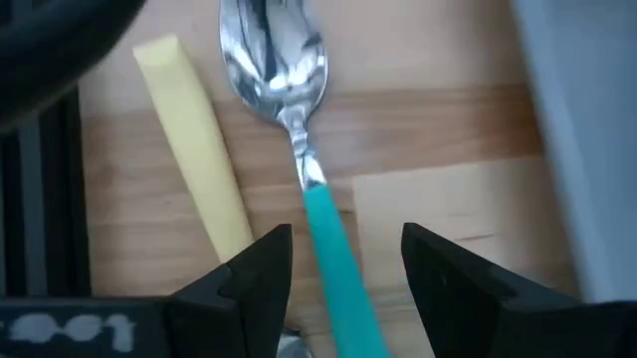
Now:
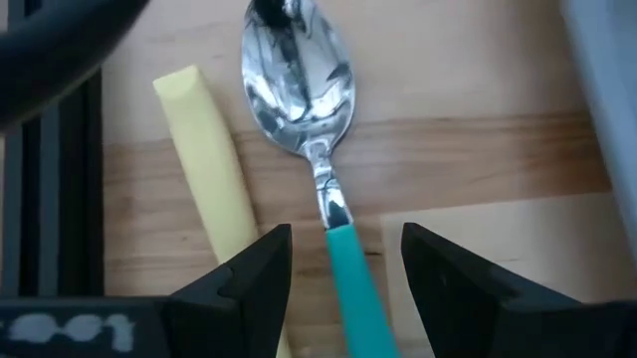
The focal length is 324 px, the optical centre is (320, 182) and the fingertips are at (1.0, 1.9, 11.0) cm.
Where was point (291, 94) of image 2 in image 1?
[267, 63]
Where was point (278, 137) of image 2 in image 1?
[256, 106]
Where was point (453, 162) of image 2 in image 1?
[415, 129]
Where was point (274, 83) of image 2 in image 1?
[251, 51]
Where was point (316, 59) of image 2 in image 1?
[292, 31]
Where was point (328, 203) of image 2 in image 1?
[306, 169]
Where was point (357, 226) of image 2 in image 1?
[331, 189]
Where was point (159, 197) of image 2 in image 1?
[141, 164]
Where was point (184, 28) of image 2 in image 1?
out of view
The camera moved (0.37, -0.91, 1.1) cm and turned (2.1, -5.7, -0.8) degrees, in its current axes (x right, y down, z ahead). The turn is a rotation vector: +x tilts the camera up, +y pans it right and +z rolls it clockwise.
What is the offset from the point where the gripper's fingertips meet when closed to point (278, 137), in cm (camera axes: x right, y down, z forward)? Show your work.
In image 1: (256, 106)
Lens distortion: small
With the camera's turn undone = (256, 106) rotated by (-2.1, 5.7, 0.8) degrees = (290, 119)
Shift in y = 119 - 137 = -18 px
Pixels from centre = 119 - 182 = -63 px
Depth = (focal length * move down - pixels from centre * move ahead) / shift = (324 * (-0.91) - (-63) * 1.1) / (-18) = (-294.84 - (-69.3)) / (-18) = -225.54 / (-18) = 12.5 cm
Right of the camera = (x - centre x) * depth / focal length = (278 - 320) * 12.5 / 324 = -1.6 cm
Down from the camera = (y - centre y) * depth / focal length = (137 - 182) * 12.5 / 324 = -1.7 cm
Offset = (right, down, depth) - fingertips = (-1.6, -1.7, 12.5) - (1.0, 1.9, 11.0) = (-2.6, -3.6, 1.5) cm
Is that point where the fingertips would close? no
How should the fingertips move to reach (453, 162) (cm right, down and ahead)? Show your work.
In image 1: (415, 129)
Lens distortion: small
With the camera's turn undone = (415, 129) rotated by (-2.1, 5.7, 0.8) degrees = (451, 141)
Shift in y = 141 - 162 = -21 px
Pixels from centre = 141 - 182 = -41 px
Depth = (focal length * move down - pixels from centre * move ahead) / shift = (324 * (-0.91) - (-41) * 1.1) / (-21) = (-294.84 - (-45.1)) / (-21) = -249.74 / (-21) = 11.9 cm
Right of the camera = (x - centre x) * depth / focal length = (453 - 320) * 11.9 / 324 = 4.9 cm
Down from the camera = (y - centre y) * depth / focal length = (162 - 182) * 11.9 / 324 = -0.7 cm
Offset = (right, down, depth) - fingertips = (4.9, -0.7, 11.9) - (1.0, 1.9, 11.0) = (3.9, -2.6, 0.9) cm
Is that point where the fingertips would close? no
